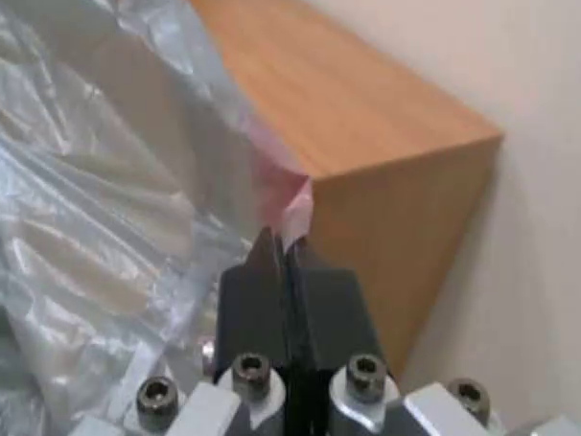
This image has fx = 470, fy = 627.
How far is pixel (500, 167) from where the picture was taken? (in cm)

52.1 centimeters from the camera.

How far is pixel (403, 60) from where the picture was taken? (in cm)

56.9 centimeters from the camera.

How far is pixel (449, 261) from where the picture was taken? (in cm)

56.0 centimeters from the camera.

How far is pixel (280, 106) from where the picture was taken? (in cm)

35.7 centimeters from the camera.

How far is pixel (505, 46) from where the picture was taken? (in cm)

50.1 centimeters from the camera.

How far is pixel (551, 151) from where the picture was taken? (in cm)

49.1 centimeters from the camera.

